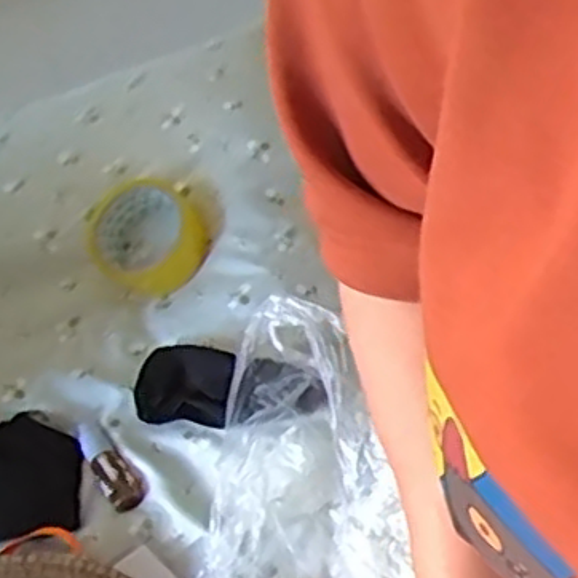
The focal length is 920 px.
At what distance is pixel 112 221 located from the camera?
2.834 ft

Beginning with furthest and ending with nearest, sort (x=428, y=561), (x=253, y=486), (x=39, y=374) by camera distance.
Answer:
(x=39, y=374) > (x=253, y=486) > (x=428, y=561)

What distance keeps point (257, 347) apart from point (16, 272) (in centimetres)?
28.1

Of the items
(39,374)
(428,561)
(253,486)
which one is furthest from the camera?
(39,374)

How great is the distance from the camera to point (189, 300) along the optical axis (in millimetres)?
823

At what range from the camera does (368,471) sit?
0.642m

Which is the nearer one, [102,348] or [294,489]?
[294,489]

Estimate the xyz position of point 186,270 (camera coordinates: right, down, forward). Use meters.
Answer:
(-0.089, -0.014, 0.843)

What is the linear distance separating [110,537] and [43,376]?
0.528 feet

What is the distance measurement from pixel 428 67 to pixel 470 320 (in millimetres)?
76

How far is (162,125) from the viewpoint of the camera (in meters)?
0.912

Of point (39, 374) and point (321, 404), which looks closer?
point (321, 404)

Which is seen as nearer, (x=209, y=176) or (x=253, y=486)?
(x=253, y=486)

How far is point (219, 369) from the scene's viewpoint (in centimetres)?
70.4

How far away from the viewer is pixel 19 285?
873 mm

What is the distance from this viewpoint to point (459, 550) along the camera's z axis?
1.143 feet

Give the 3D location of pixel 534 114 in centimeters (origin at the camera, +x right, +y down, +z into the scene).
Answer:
(5.0, -3.5, 18.7)

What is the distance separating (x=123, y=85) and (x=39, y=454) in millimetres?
391

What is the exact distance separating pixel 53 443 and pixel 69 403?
3.8 cm

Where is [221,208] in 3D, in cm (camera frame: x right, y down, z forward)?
(-5.8, -6.9, 84.6)

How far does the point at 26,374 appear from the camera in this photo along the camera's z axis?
0.818 meters

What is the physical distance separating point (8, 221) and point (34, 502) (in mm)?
275

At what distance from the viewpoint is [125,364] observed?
2.661ft
